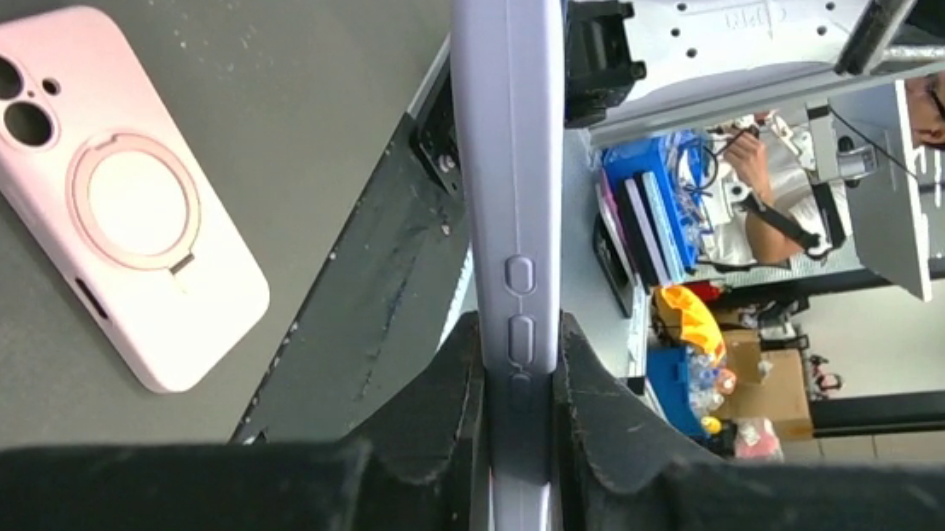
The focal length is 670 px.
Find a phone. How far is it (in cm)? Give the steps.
Position in the image: (70, 130)
Endpoints: (2, 25), (222, 356)
Apparent size = √((222 − 2)² + (356 − 25)²) = 397 px
Real size ≈ 14.9 cm
Depth = focal length × real size ÷ apparent size = 670 × 14.9 ÷ 397 = 25.1 cm
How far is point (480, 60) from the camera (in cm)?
7.8
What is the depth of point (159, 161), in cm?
28.0
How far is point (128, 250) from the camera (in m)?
0.260
